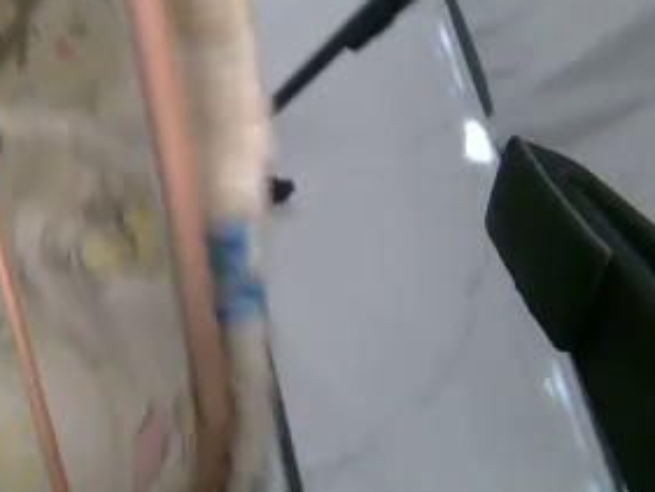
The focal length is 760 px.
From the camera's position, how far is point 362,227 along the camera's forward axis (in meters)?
1.480

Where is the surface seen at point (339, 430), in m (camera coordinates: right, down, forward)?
(0.011, 0.299, 1.299)

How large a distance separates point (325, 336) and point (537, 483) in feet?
1.603

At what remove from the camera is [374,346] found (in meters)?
1.402

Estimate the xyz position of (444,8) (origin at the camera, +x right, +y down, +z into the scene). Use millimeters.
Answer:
(269, -569, 1860)

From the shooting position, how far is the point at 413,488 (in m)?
1.348

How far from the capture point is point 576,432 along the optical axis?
1613mm

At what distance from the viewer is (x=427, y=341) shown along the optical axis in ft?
4.848

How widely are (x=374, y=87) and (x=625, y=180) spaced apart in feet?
1.655

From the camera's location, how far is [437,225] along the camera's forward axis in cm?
159.7

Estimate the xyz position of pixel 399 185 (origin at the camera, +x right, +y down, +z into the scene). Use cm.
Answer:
(13.6, -12.4, 157.8)

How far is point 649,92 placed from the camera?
1.528 meters

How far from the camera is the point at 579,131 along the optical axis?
1.639m

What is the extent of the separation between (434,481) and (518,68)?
2.913 ft

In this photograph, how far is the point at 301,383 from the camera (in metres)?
1.285

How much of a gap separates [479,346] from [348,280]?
0.302 metres

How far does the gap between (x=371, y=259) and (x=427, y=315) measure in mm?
149
